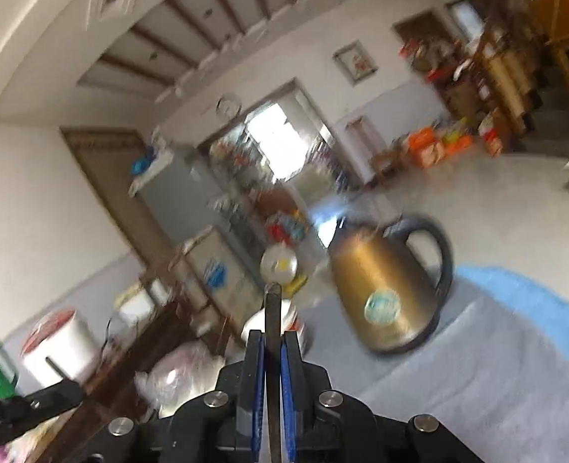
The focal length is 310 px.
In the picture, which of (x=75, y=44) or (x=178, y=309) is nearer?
(x=178, y=309)

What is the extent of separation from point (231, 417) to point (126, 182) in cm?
337.0

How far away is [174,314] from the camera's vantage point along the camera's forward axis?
998mm

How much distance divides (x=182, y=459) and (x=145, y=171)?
3.258m

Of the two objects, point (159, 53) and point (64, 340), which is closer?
point (64, 340)

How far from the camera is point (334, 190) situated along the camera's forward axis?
15.494ft

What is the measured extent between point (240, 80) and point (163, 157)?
2.166 m

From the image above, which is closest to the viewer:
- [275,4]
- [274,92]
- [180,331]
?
[180,331]

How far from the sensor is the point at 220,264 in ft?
8.102

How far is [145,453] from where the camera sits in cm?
5.8

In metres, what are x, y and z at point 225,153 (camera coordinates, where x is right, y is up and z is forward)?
(-0.902, 1.222, 4.643)

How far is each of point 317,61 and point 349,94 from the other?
69.6cm

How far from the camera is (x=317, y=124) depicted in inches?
175.34

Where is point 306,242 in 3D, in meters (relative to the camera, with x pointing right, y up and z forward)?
(0.289, -0.139, 3.992)

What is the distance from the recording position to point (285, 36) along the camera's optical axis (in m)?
4.032

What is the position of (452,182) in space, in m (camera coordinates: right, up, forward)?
(1.688, 0.523, 2.759)

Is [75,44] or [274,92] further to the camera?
[274,92]

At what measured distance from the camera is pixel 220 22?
2.903 m

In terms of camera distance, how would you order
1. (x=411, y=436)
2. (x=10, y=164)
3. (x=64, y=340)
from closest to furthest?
(x=411, y=436) < (x=64, y=340) < (x=10, y=164)

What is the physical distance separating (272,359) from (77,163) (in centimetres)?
303.8

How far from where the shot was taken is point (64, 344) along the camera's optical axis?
1.940 feet

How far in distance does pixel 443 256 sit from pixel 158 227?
3.021 m

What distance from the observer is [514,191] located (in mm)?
1814
